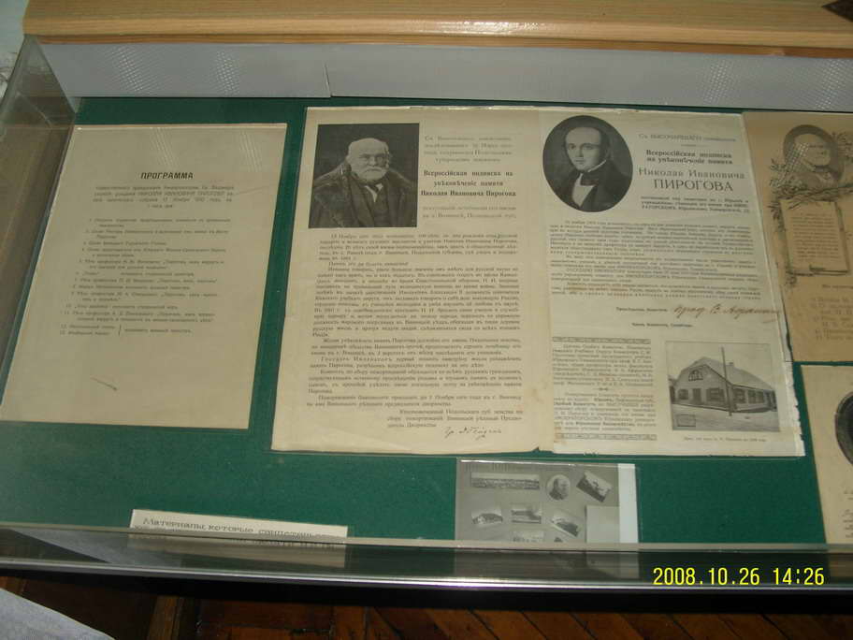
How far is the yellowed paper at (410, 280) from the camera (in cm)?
88.5
